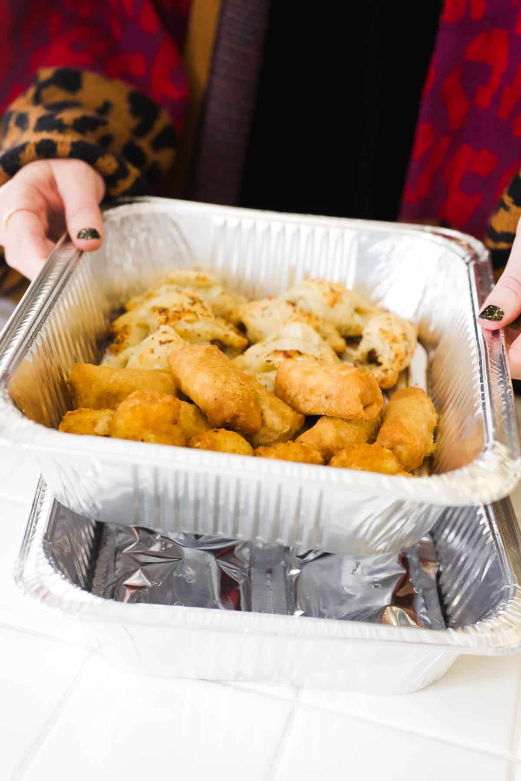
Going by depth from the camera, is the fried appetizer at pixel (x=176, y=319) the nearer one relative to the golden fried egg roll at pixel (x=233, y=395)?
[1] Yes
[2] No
2
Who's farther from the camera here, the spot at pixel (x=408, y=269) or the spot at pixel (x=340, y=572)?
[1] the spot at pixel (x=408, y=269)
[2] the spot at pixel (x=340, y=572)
1
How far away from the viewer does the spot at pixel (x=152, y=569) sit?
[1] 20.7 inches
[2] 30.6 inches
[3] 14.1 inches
1
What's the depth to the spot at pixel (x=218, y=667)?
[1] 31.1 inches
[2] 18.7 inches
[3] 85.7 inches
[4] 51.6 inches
2
